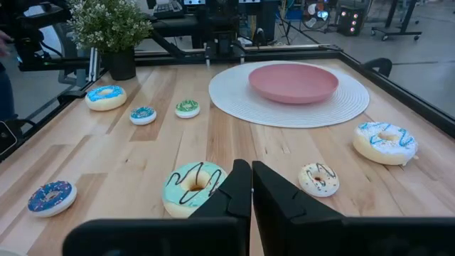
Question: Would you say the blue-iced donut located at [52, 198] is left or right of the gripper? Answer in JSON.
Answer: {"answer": "left"}

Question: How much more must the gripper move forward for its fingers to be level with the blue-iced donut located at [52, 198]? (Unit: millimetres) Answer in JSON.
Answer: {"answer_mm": 128}

